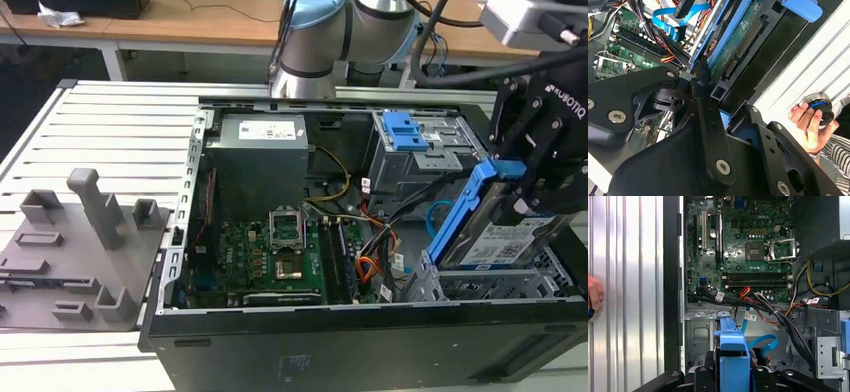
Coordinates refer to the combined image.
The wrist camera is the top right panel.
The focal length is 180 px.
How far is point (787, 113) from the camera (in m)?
0.467
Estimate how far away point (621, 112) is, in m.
0.068
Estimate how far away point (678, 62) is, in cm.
36.0
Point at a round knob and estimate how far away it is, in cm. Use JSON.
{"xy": [819, 105], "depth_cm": 41.2}
